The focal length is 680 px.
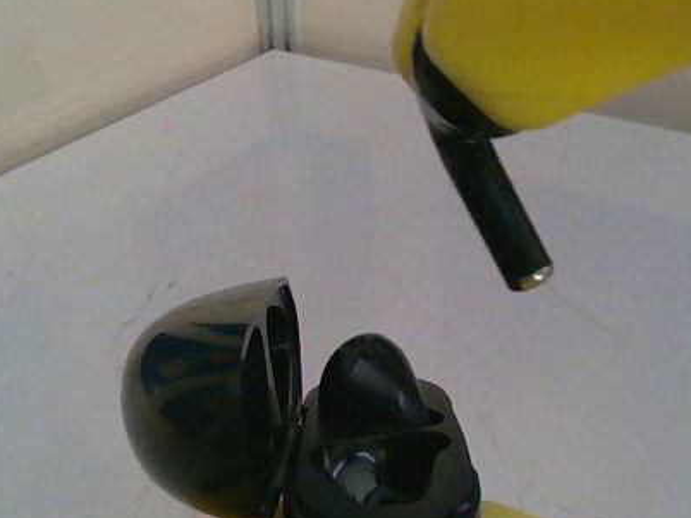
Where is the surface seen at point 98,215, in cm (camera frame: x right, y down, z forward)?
(-18.0, -3.1, 50.5)

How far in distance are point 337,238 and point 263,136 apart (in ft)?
0.60

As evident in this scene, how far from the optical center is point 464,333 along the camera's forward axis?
1.266ft

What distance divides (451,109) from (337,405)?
1.43 inches

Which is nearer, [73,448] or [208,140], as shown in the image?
[73,448]

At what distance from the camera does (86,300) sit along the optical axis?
0.42m

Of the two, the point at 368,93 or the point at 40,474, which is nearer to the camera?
the point at 40,474

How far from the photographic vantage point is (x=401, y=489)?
69 millimetres

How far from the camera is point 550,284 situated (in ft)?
1.38

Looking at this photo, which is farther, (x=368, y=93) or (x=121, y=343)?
(x=368, y=93)

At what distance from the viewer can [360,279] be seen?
0.43 metres

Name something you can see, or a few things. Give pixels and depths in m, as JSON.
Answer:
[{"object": "empty socket", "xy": [372, 477], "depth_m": 0.070}, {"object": "earbud", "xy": [494, 207], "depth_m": 0.075}]

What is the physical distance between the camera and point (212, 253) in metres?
0.46

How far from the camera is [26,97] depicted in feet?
1.97

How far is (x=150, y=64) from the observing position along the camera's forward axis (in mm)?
707

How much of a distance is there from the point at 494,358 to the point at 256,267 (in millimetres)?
166

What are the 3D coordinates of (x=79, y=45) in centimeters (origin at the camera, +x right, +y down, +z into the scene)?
(-24.0, -19.3, 63.2)

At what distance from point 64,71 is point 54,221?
0.636 ft
